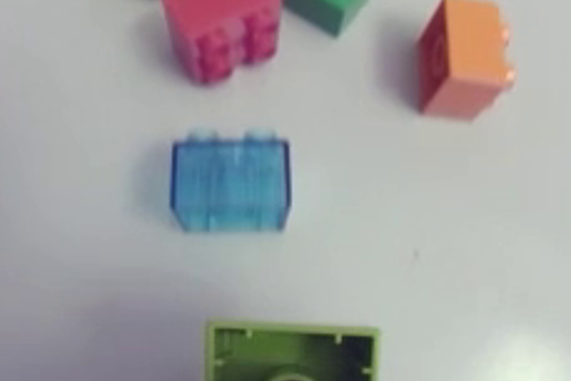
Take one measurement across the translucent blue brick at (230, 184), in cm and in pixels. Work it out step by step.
Real size ≈ 3.2 cm
Edge pixels: (170, 184), (290, 184)
Size in the image = 290 - 170 = 120 px
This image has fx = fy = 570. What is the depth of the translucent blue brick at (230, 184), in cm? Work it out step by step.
Depth = focal length · real size / size in the image = 570 · 3.2 / 120 = 15.2 cm
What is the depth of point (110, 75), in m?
0.179
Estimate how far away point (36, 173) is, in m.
0.173
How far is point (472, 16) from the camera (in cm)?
16.0
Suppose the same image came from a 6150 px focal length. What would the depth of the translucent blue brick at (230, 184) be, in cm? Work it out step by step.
Depth = focal length · real size / size in the image = 6150 · 3.2 / 120 = 164.0 cm
